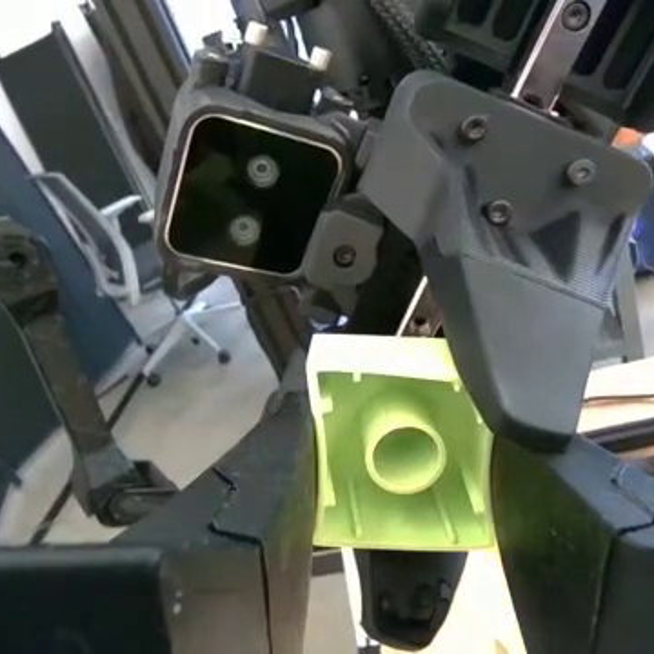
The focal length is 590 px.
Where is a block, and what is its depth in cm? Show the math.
Position in the image: (402, 462)
Opposite edges: (399, 339), (404, 550)
Span in the image = sqrt((404 - 399)^2 + (550 - 339)^2) = 211 px
True span ≈ 3.6 cm
Distance from the camera = focal length * true span / span in the image = 590 * 3.6 / 211 = 10.1 cm
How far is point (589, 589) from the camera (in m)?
0.07
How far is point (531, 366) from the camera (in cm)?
8.5
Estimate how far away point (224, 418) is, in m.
2.45
